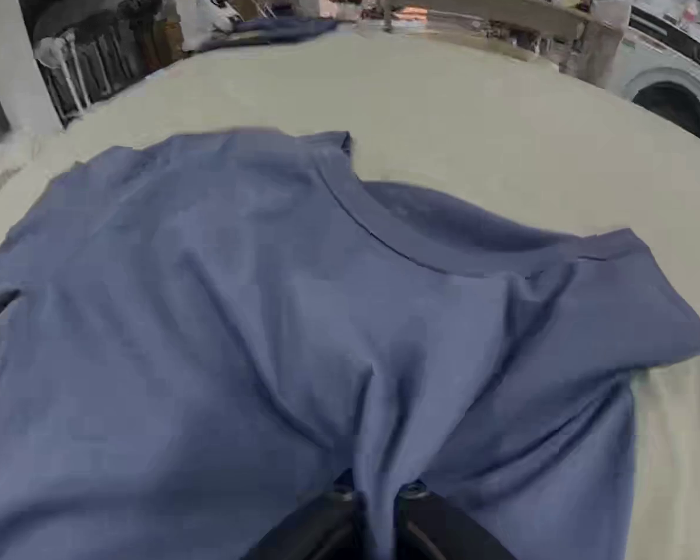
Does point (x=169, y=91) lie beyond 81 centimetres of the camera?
no
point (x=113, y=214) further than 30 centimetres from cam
no
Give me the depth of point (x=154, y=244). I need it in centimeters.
19.5
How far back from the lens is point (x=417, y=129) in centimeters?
27.2
